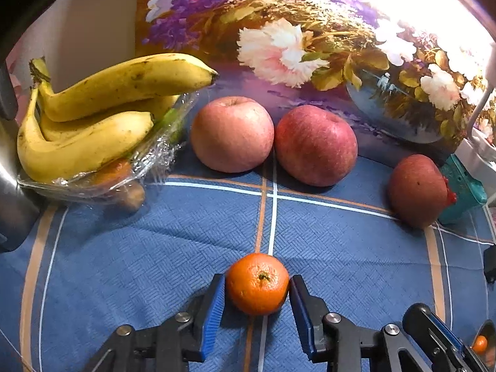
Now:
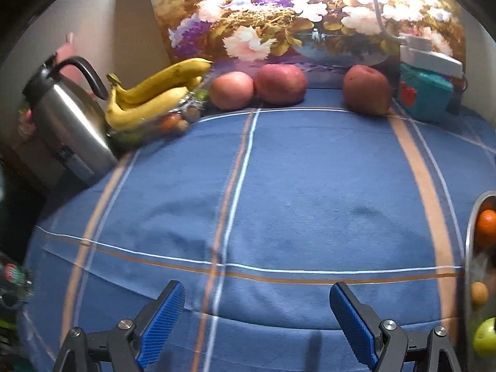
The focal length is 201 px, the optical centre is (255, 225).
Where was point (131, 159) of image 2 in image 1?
[55, 230]
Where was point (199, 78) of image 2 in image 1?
[176, 97]
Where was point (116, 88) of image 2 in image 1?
[39, 87]
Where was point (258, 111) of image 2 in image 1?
[275, 194]
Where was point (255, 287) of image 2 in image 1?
out of view
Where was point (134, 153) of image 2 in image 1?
[59, 218]
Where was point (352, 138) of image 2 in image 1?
[397, 275]
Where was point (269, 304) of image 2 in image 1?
out of view
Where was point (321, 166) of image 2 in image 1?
hidden
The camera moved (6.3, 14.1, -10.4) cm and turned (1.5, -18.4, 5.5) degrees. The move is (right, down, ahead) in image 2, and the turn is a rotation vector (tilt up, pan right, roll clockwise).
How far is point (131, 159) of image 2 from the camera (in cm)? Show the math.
Same point in image 1: (55, 230)
Lens distortion: too large to triangulate
Depth ≈ 28.4 cm
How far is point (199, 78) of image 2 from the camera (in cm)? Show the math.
Same point in image 1: (176, 97)
Lens distortion: too large to triangulate
Depth ≈ 25.8 cm
